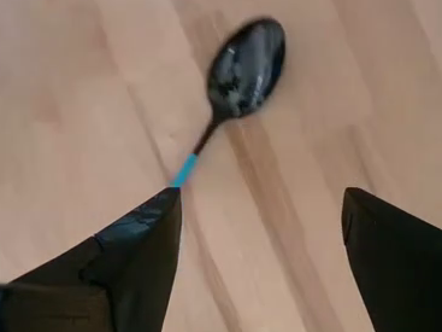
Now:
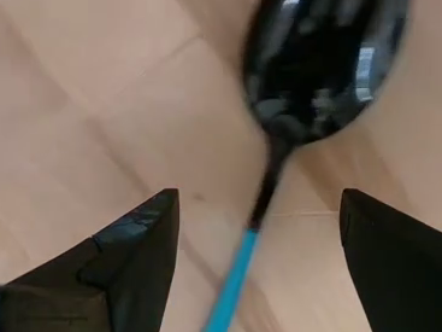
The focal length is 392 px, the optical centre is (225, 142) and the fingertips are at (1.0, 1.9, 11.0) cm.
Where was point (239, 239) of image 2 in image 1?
[186, 157]
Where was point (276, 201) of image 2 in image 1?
[209, 143]
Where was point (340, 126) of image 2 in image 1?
[247, 112]
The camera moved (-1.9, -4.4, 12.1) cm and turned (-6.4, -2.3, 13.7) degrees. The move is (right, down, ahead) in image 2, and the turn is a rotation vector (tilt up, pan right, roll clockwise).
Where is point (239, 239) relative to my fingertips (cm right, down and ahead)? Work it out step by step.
Same point in image 1: (186, 157)
Lens distortion: small
With the camera's turn undone = (186, 157) rotated by (6.4, 2.3, -13.7) degrees = (201, 121)
Parallax in y = 121 − 239 = -118 px
Pixels from centre = 121 − 142 = -21 px
Depth = (focal length × move down − pixels from centre × move ahead) / parallax = (392 × (-4.4) − (-21) × 12.1) / (-118) = (-1724.8 − (-254.1)) / (-118) = -1470.7 / (-118) = 12.5 cm
Right of the camera = (x − centre x) × depth / focal length = (239 − 225) × 12.5 / 392 = 0.4 cm
Down from the camera = (y − centre y) × depth / focal length = (239 − 142) × 12.5 / 392 = 3.1 cm
Offset = (right, down, depth) − fingertips = (0.4, 3.1, 12.5) − (1.0, 1.9, 11.0) = (-0.6, 1.2, 1.5) cm
Is that point where the fingertips would close? maybe
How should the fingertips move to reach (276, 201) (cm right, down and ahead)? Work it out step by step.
Same point in image 1: (209, 143)
Lens distortion: small
With the camera's turn undone = (209, 143) rotated by (6.4, 2.3, -13.7) degrees = (220, 101)
Parallax in y = 101 − 201 = -100 px
Pixels from centre = 101 − 142 = -41 px
Depth = (focal length × move down − pixels from centre × move ahead) / parallax = (392 × (-4.4) − (-41) × 12.1) / (-100) = (-1724.8 − (-496.1)) / (-100) = -1228.7 / (-100) = 12.3 cm
Right of the camera = (x − centre x) × depth / focal length = (276 − 225) × 12.3 / 392 = 1.6 cm
Down from the camera = (y − centre y) × depth / focal length = (201 − 142) × 12.3 / 392 = 1.9 cm
Offset = (right, down, depth) − fingertips = (1.6, 1.9, 12.3) − (1.0, 1.9, 11.0) = (0.6, 0.0, 1.3) cm
Is that point where the fingertips would close? maybe
